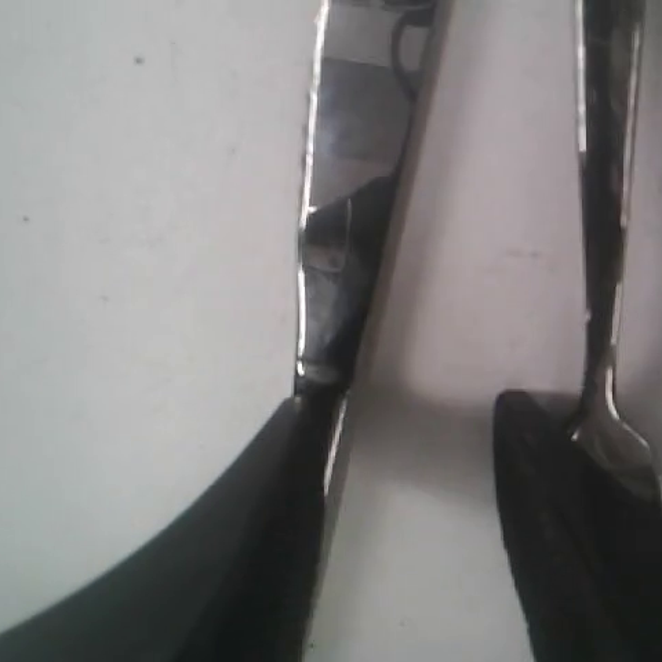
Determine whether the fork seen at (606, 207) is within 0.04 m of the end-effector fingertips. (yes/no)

No.

